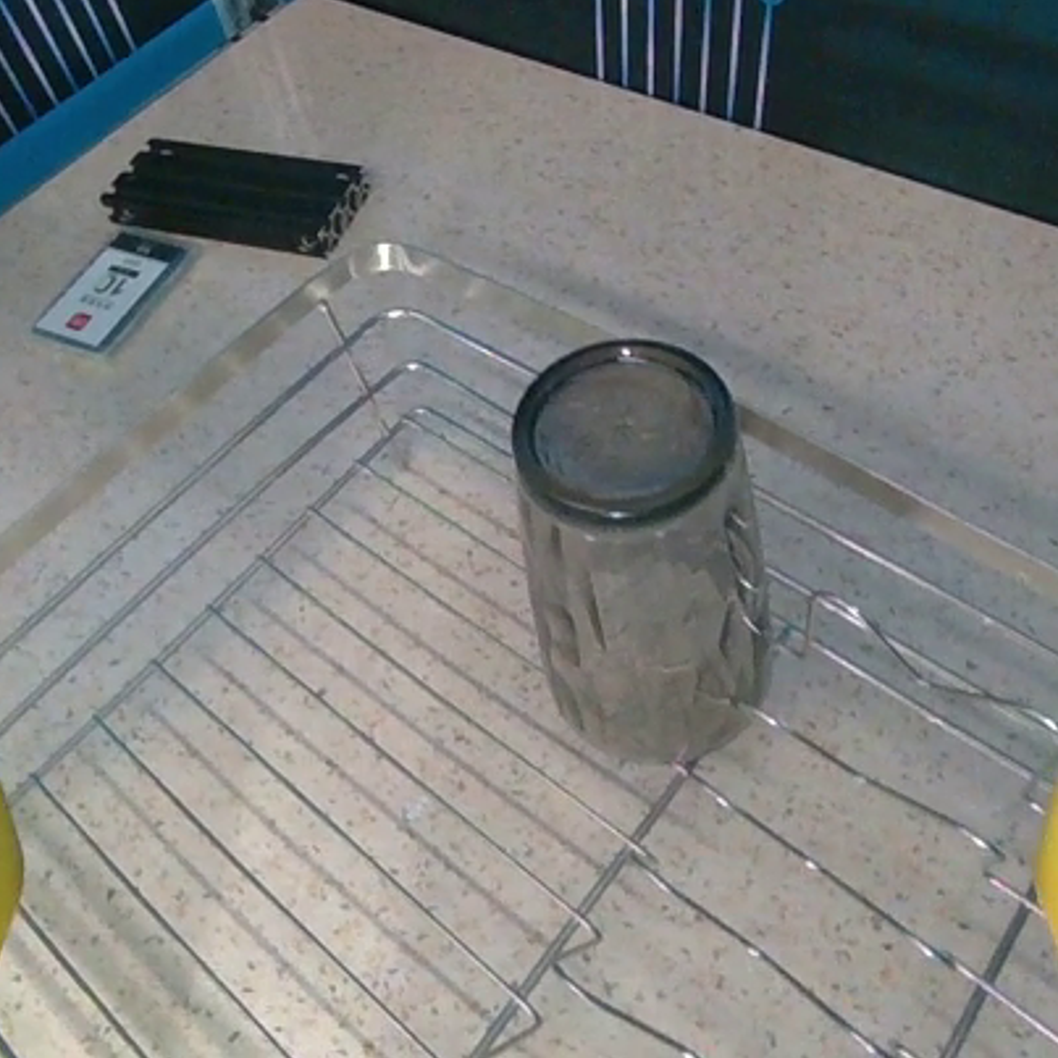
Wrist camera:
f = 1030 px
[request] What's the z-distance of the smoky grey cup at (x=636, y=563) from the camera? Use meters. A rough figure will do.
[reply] Its depth is about 0.27 meters.
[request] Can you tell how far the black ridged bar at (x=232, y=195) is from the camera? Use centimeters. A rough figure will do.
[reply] About 60 centimeters.
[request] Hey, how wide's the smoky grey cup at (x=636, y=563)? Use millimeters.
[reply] About 67 millimeters.
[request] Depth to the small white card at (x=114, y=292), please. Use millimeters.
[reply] Roughly 567 millimeters from the viewpoint.
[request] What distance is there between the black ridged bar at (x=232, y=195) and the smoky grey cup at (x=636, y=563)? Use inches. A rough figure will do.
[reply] Looks like 17 inches.
